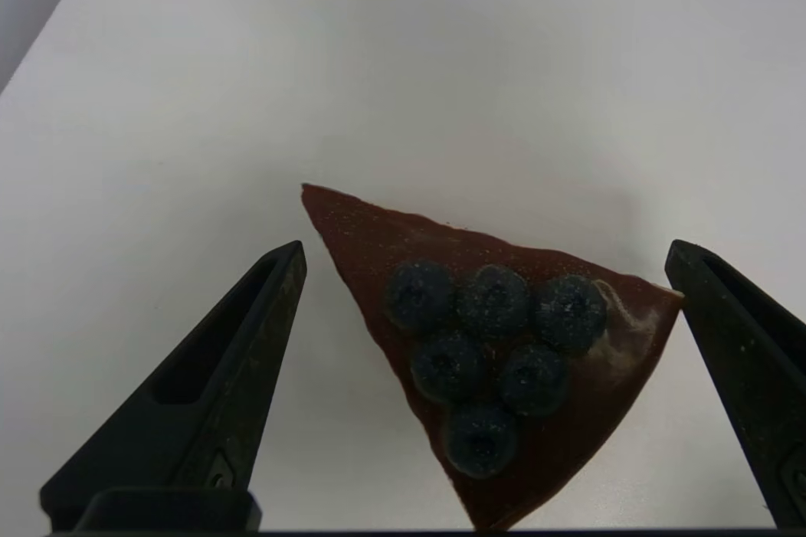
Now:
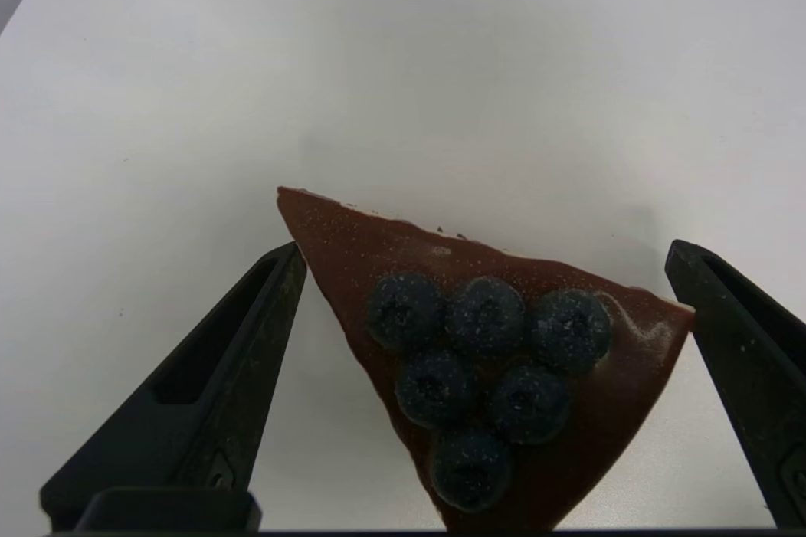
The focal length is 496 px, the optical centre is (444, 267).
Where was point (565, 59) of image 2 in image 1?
[560, 66]
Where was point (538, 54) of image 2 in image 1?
[534, 62]
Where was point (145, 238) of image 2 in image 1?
[168, 234]
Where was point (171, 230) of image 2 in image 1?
[192, 226]
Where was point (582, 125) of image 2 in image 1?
[576, 127]
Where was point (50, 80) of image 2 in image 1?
[77, 86]
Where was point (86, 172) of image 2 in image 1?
[111, 173]
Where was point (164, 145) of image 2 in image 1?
[185, 147]
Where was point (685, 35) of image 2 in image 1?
[670, 44]
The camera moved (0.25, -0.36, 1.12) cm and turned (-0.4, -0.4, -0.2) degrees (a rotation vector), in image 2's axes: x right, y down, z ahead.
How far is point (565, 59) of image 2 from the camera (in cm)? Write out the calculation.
In image 1: (560, 66)
Lens distortion: small
Corrected for the turn = (560, 66) rotated by (0.4, 0.4, 0.2) degrees = (565, 62)
Shift in y = 62 - 59 = 3 px, too small to triangulate
Depth by eye: about 15.2 cm
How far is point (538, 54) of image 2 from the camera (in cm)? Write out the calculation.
In image 1: (534, 62)
Lens distortion: small
Corrected for the turn = (534, 62) rotated by (0.4, 0.4, 0.2) degrees = (539, 58)
Shift in y = 58 - 54 = 4 px, too small to triangulate
Depth by eye: about 15.2 cm
